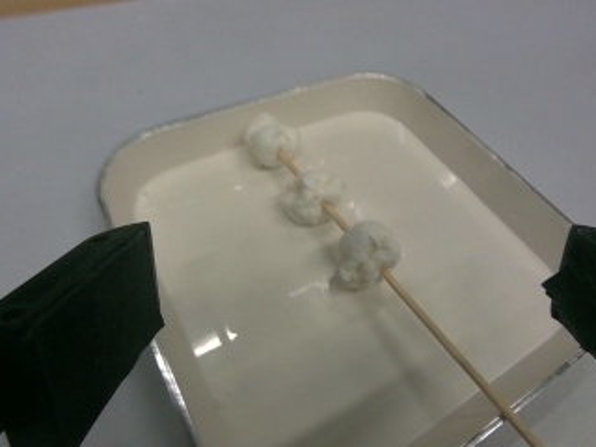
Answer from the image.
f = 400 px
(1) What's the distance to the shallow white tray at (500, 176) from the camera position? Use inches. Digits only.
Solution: 7
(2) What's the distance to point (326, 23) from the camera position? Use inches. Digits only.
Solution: 10
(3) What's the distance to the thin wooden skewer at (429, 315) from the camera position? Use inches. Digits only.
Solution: 6
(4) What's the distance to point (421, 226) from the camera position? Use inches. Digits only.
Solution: 6
